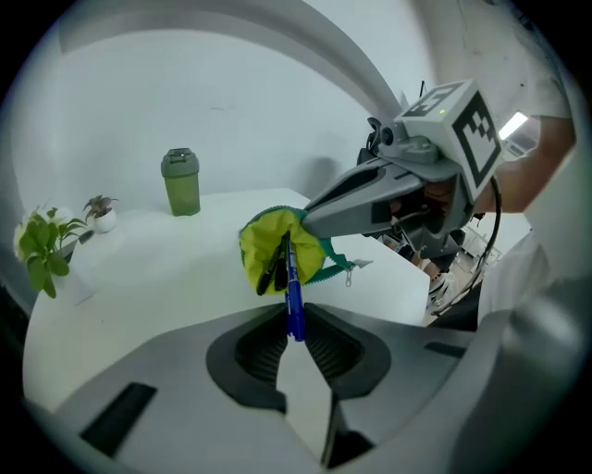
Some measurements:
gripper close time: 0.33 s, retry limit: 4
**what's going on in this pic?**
Two grippers are working at a white table, one at an open green and yellow zip pouch and the other with a blue pen at its jaws, with a green bottle and potted plants behind.

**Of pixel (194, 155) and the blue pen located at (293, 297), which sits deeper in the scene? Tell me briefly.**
Farther: pixel (194, 155)

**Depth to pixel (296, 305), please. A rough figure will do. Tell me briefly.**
Somewhere near 104 mm.

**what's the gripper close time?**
The gripper close time is 0.33 s.

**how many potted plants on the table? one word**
Two

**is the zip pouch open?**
Yes, the pouch is open and its yellow inside is showing.

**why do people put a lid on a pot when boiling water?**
A lid traps heat, so the water boils faster.

